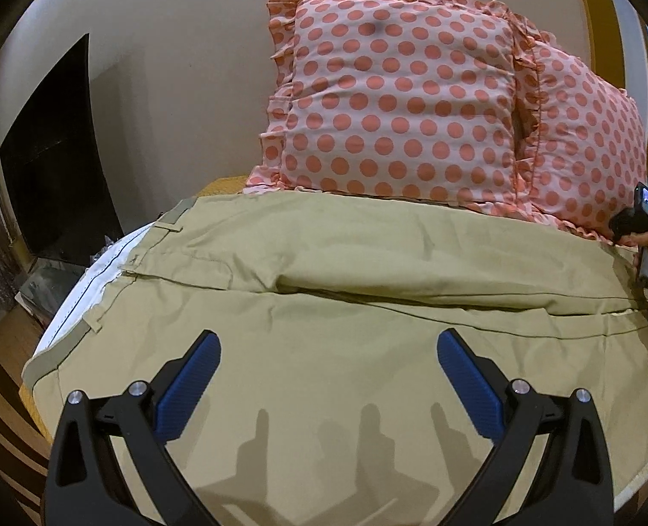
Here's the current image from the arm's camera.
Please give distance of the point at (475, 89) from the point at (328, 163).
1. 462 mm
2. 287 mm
2.
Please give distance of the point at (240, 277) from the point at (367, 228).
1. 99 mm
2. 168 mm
2.
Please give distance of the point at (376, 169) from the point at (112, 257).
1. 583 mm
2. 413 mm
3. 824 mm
2.
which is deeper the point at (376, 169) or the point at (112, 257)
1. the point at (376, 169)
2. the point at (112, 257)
1.
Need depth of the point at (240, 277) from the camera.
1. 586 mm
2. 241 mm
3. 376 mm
2.
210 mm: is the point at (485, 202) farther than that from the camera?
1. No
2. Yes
2.
